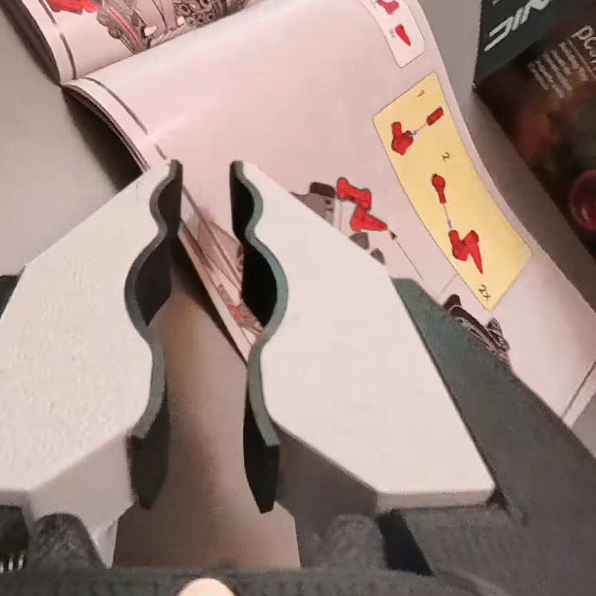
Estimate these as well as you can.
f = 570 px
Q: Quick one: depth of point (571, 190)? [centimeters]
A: Point (571, 190) is at a depth of 25.3 centimeters.
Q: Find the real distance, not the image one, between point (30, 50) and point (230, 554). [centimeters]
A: From point (30, 50) to point (230, 554) it is 15.6 centimeters.
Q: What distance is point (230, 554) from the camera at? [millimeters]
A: In this image, the depth of point (230, 554) is roughly 161 millimeters.
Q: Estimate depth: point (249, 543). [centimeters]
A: Seen from the camera, point (249, 543) lies at a depth of 16.5 centimeters.
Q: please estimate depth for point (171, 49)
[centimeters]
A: In camera coordinates, point (171, 49) has a depth of 16.9 centimeters.
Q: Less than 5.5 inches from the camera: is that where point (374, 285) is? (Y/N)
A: Y.
